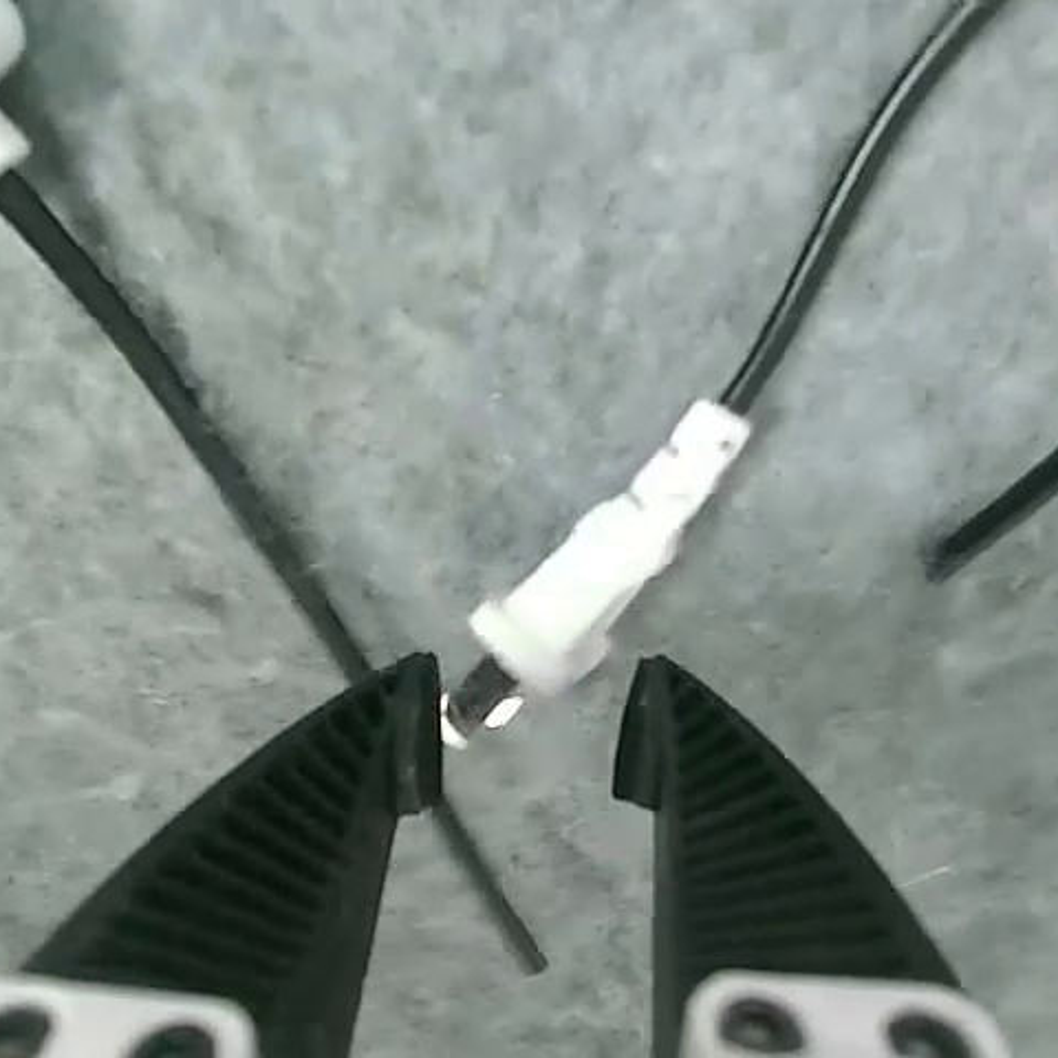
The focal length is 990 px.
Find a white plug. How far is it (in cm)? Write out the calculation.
Location: (549, 629)
Opposite edges: (504, 667), (748, 438)
Size in pixels = sqrt((748 - 504)**2 + (667 - 438)**2) = 335 px
Actual size ~ 4.5 cm
Depth = focal length * actual size / size in pixels = 990 * 4.5 / 335 = 13.3 cm
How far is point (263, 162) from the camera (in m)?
0.118
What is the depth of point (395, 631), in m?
0.147
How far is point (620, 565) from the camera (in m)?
0.132
